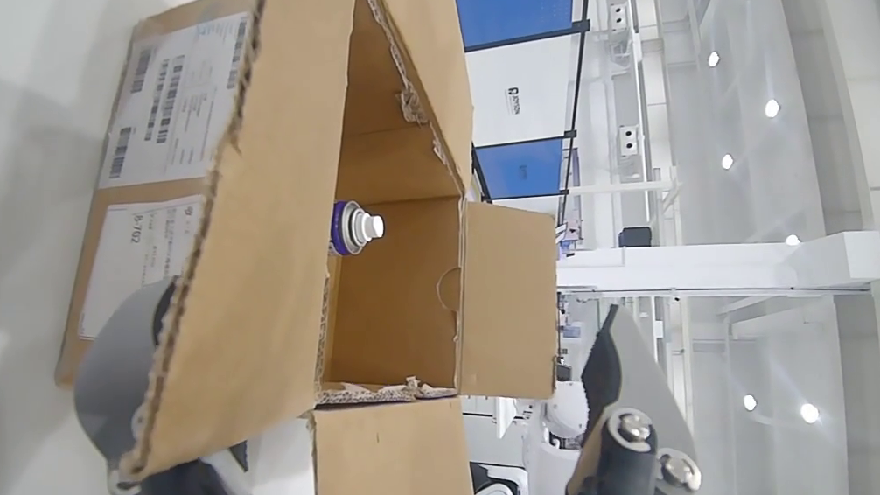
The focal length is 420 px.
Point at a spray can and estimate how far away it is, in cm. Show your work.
Pixel: (354, 232)
Endpoints: (355, 202), (358, 251)
Apparent size = √((358 - 355)² + (251 - 202)²) = 49 px
True size ≈ 4.1 cm
Distance from the camera = focal length · true size / apparent size = 420 · 4.1 / 49 = 35.1 cm
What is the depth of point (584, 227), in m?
6.219
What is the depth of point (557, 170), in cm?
449.3
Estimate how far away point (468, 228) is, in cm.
48.6
